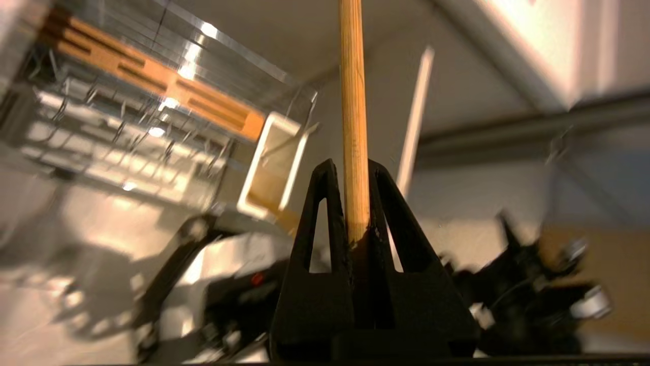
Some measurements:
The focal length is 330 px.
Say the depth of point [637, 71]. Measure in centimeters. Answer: about 51.0 cm
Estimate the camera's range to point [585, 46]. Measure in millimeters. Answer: about 567 mm
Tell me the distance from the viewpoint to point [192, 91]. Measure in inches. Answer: about 19.0 in
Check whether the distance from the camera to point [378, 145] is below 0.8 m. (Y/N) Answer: Y
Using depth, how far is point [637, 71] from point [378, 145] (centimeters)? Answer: about 44.4 cm
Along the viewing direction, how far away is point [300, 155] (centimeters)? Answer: about 57.2 cm
